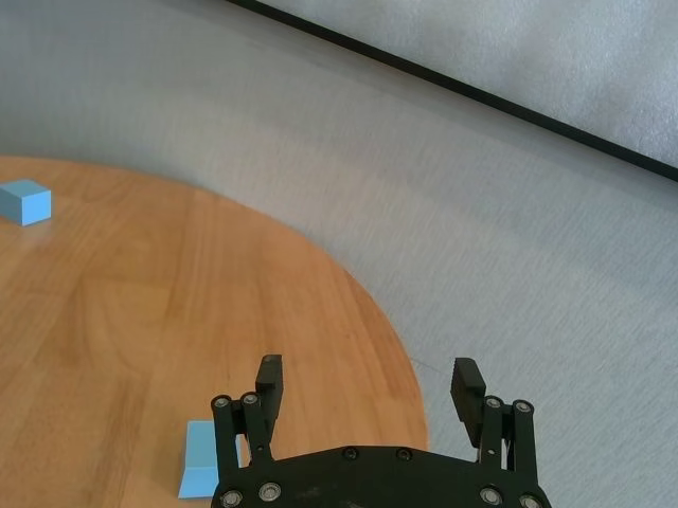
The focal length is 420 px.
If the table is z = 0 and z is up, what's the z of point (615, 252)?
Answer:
About 5.5 inches
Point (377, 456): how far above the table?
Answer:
About 6.5 inches
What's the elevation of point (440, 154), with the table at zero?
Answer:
About 6.5 inches
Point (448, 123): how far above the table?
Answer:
About 8.0 inches
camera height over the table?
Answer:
About 9.9 inches
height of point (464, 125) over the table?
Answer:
About 8.1 inches
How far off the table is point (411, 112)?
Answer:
About 7.8 inches
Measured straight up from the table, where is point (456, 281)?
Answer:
About 1.0 inches
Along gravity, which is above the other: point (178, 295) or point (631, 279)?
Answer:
Point (631, 279)
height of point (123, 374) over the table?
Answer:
About 0.0 inches
